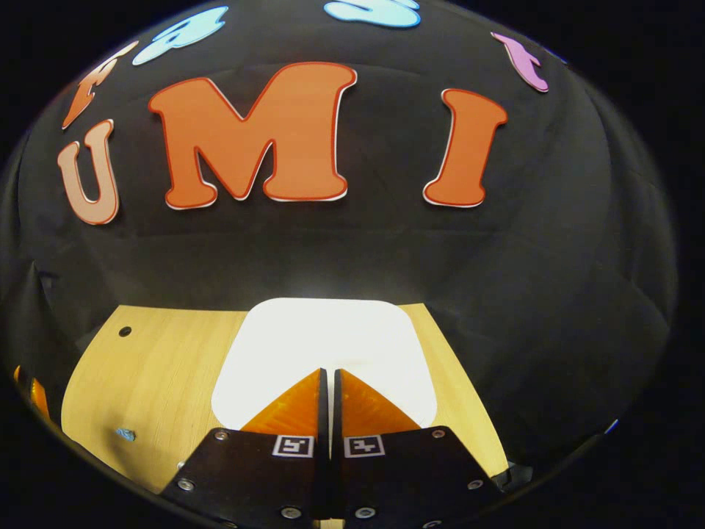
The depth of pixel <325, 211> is 47 cm.
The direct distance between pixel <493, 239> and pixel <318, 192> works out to 50 cm.
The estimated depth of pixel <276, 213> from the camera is 45 cm.
